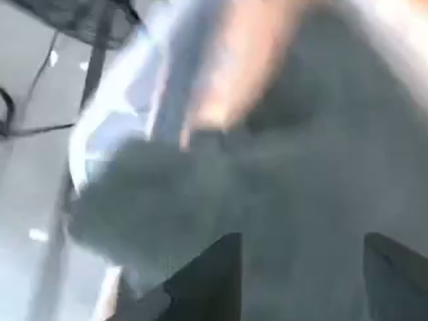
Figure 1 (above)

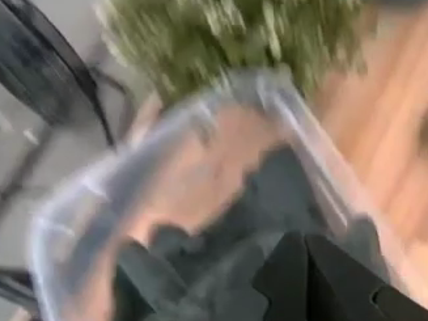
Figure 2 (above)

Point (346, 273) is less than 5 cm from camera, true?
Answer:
no
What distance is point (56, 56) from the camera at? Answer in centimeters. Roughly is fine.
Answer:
about 132 cm
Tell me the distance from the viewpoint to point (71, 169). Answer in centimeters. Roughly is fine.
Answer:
about 150 cm
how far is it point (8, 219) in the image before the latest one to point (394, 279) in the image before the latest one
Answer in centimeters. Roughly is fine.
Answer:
about 199 cm
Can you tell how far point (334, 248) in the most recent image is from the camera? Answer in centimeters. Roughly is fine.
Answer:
about 9 cm
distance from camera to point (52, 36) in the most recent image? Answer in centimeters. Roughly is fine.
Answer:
about 128 cm
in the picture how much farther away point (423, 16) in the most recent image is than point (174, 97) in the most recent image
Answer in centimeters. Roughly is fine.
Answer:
about 10 cm
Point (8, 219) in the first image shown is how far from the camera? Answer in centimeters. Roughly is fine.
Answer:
about 185 cm
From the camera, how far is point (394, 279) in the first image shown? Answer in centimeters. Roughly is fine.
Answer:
about 8 cm
